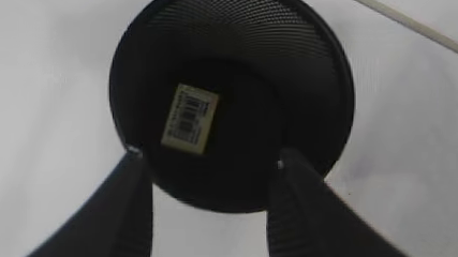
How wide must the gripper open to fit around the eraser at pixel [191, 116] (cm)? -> 2.2 centimetres
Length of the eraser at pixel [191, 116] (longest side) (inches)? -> 1.3 inches
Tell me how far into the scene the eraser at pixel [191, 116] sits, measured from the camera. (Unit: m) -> 0.264 metres
